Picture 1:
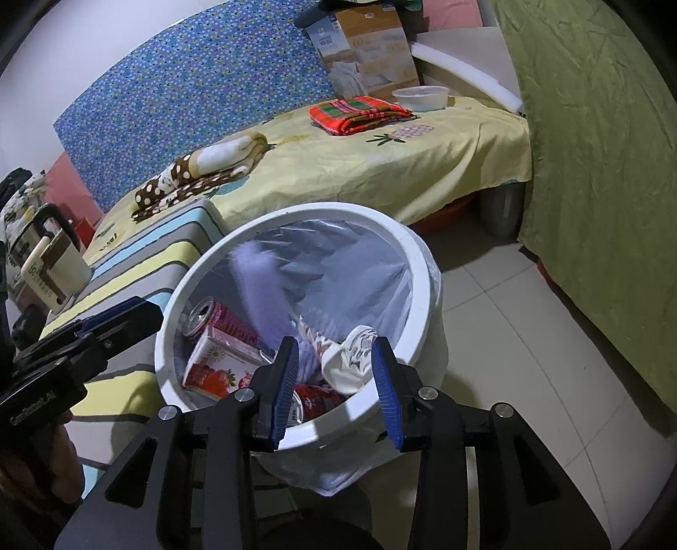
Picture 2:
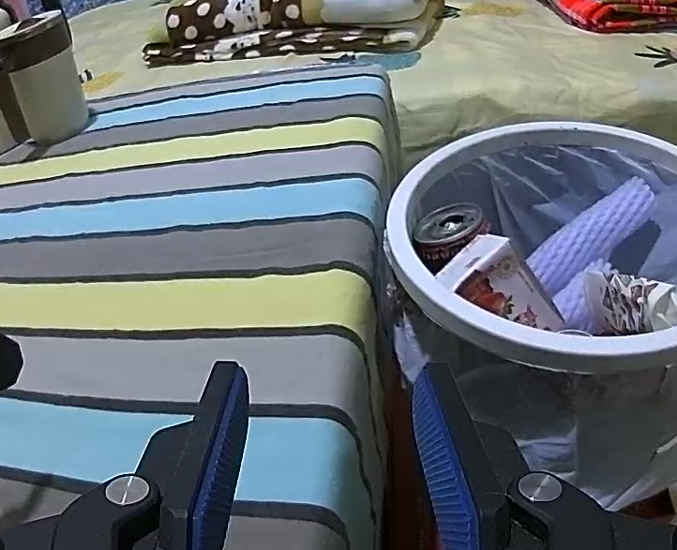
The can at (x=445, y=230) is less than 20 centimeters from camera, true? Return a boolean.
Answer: false
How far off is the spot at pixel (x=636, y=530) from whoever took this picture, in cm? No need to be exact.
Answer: 7 centimeters
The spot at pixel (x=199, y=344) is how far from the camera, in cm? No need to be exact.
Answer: 30 centimeters
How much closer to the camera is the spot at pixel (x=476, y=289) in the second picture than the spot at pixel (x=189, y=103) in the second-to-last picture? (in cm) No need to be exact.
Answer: 69 centimeters
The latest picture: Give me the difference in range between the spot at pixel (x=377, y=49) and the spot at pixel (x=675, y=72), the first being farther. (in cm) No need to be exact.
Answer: 18 centimeters
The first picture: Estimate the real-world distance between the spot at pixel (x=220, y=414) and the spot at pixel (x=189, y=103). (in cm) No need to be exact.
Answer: 155 centimeters
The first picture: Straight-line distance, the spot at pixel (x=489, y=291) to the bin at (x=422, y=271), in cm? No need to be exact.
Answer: 69 centimeters
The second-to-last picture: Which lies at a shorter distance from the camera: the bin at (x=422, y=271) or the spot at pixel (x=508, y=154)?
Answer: the bin at (x=422, y=271)
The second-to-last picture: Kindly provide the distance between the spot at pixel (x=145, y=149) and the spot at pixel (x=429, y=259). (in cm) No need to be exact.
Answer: 163 centimeters
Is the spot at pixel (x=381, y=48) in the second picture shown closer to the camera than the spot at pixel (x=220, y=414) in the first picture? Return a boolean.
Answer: false
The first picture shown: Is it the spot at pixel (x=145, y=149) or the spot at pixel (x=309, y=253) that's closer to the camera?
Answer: the spot at pixel (x=309, y=253)
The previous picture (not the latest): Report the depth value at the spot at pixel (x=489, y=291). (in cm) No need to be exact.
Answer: 71 centimeters
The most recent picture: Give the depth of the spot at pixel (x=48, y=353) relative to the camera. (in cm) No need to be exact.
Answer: 31 centimeters
